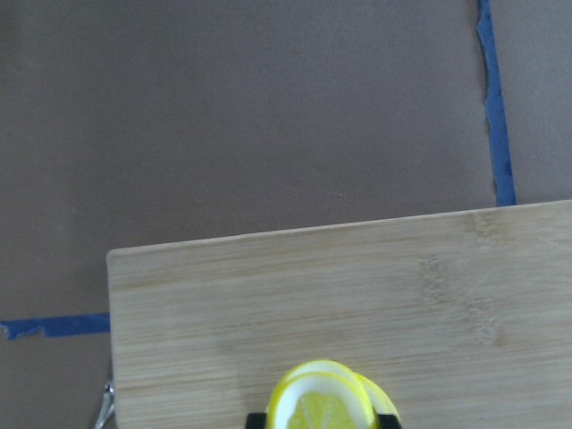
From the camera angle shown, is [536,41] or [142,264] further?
[536,41]

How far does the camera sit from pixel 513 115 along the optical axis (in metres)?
0.227

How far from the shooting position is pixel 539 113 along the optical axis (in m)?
0.227

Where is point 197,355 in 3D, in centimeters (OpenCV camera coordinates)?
(-4.3, 6.8, 19.8)

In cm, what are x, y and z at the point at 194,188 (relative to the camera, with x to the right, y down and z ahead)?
(-5.0, -1.4, 22.5)

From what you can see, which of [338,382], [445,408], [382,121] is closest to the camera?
[338,382]

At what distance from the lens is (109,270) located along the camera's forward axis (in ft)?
0.668

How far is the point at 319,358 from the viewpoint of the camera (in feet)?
0.649

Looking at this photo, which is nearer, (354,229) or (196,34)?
(354,229)

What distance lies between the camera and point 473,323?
199 millimetres

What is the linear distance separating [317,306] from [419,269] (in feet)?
0.173

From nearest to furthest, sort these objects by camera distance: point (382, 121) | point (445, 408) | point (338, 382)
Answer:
point (338, 382), point (445, 408), point (382, 121)

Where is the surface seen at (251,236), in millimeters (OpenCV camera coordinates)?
(-18, 12, 204)

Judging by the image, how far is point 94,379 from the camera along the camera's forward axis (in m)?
0.214

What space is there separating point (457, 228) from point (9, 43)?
264 mm

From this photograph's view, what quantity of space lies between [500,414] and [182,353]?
0.503 ft

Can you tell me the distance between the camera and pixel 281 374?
197 mm

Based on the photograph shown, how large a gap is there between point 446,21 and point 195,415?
0.247m

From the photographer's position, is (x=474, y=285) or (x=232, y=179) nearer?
(x=474, y=285)

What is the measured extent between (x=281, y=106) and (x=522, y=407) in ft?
0.631

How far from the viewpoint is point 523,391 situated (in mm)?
195

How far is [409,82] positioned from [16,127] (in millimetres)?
220

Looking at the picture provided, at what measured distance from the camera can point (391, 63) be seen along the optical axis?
0.231 m
